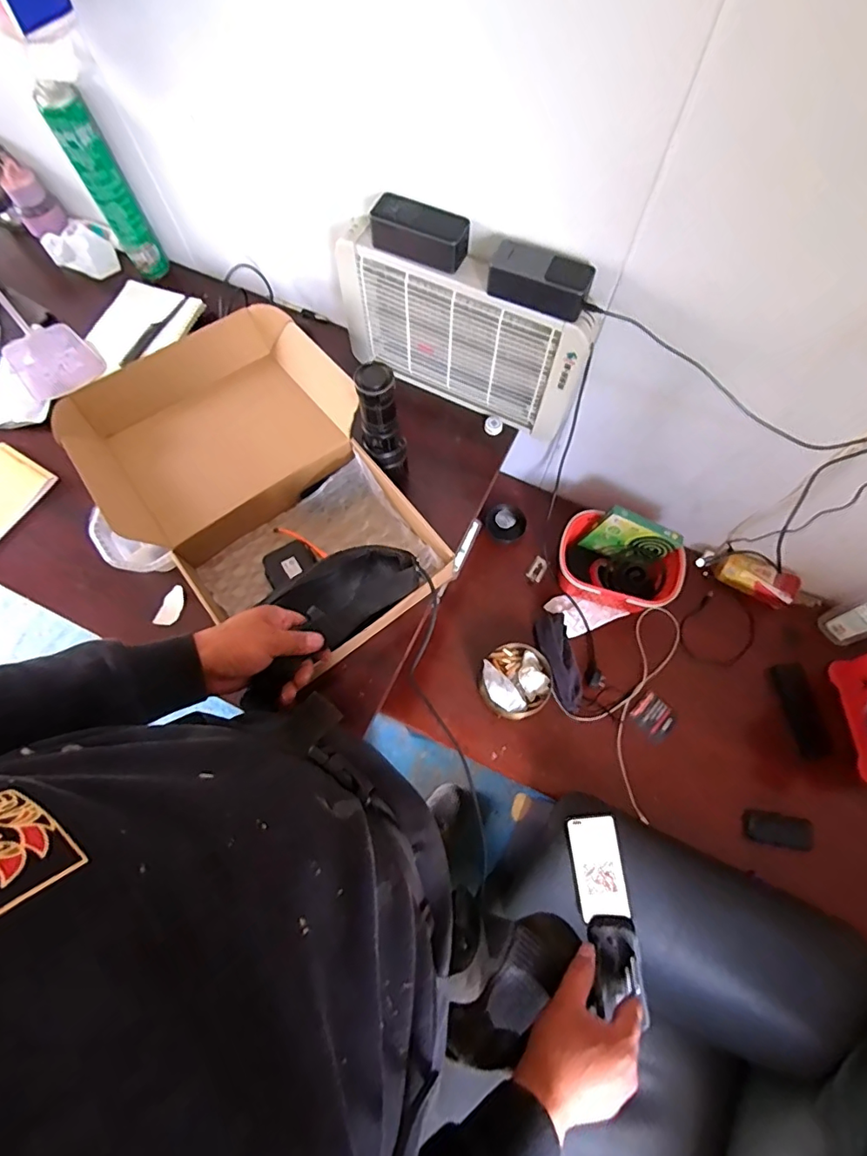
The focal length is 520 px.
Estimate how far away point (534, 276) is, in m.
0.656
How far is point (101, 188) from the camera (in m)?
0.862
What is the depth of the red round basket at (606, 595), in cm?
104.3
